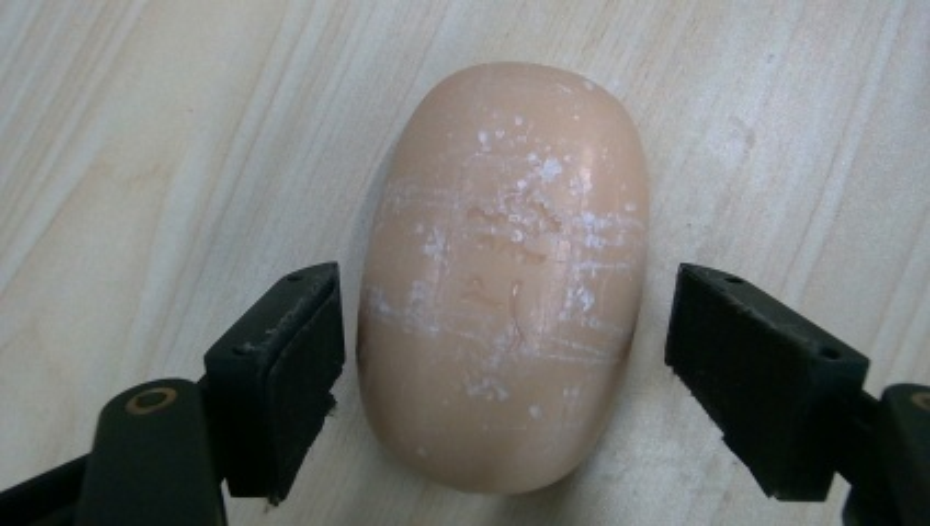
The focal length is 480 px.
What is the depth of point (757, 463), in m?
0.073
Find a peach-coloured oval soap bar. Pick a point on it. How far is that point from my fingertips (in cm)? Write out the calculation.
Where the fingertips would meet: at (505, 294), depth ≈ 11.4 cm
Peach-coloured oval soap bar: at (505, 266), depth ≈ 9.1 cm
Forward = object depth − fingertip depth = 9.1 − 11.4 = -2.3 cm
Right of the fingertips ≈ -0.2 cm
Down from the fingertips ≈ -0.7 cm
Straight-line distance = √(forward² + right² + down²) = √((-2.3)² + (-0.2)² + (-0.7)²) = 2.4 cm
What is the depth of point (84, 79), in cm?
12.6
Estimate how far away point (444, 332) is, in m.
0.091
